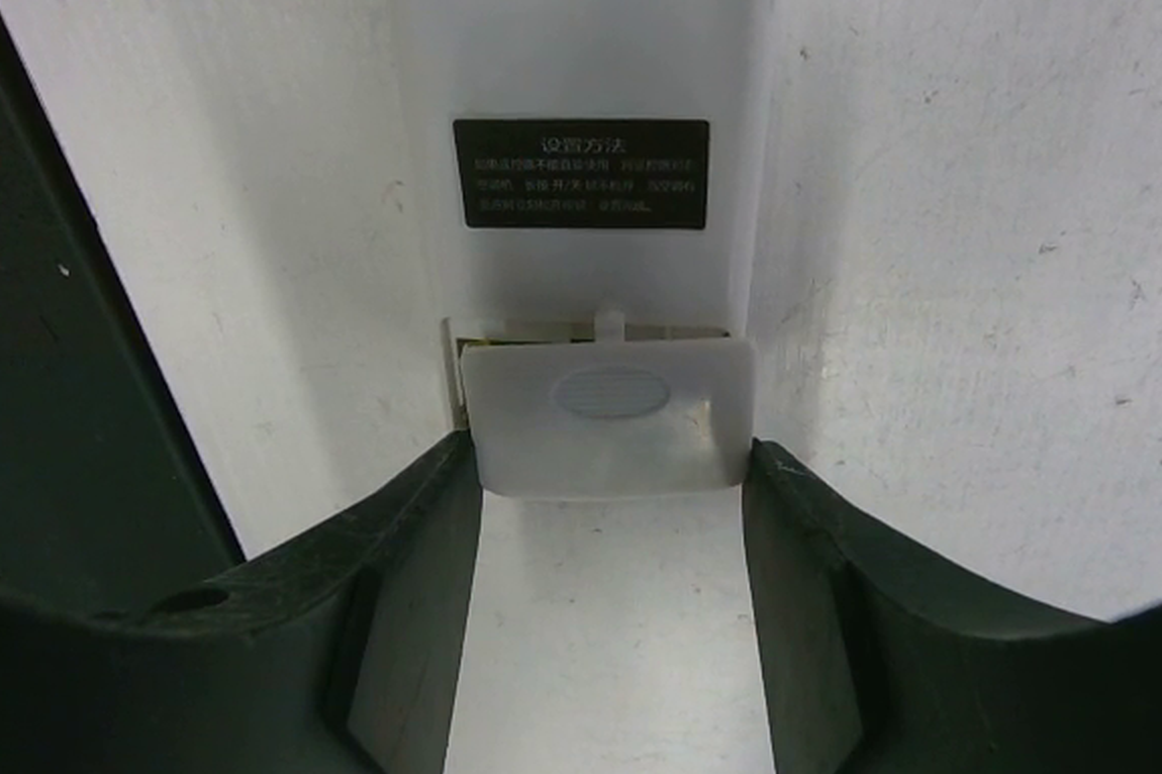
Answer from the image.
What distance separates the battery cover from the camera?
13 cm
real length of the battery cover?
5 cm
